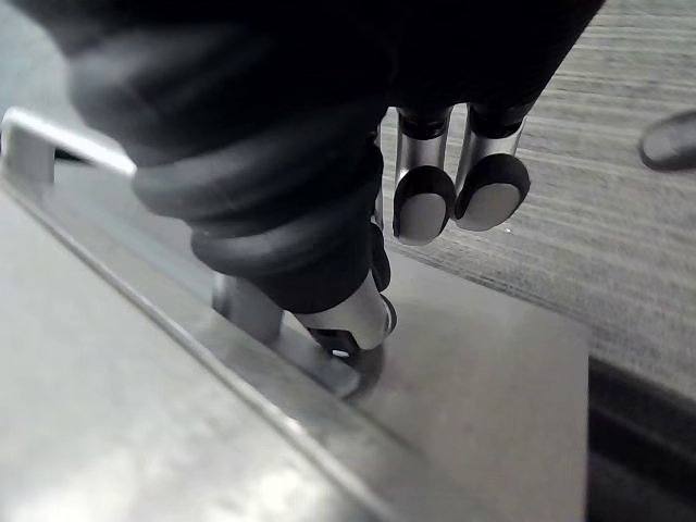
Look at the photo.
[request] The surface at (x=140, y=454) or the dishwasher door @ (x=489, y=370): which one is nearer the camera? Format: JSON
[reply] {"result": "surface at (x=140, y=454)"}
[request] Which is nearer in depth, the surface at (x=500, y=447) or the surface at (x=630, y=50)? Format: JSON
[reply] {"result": "surface at (x=500, y=447)"}
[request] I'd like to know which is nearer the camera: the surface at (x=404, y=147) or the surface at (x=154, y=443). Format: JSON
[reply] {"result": "surface at (x=154, y=443)"}
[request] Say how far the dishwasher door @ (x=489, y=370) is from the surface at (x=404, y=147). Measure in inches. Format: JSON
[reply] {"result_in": 3.8}
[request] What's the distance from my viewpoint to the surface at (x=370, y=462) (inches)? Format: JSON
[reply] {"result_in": 3.3}
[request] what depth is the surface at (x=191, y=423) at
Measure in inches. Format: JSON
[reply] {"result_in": 3.3}
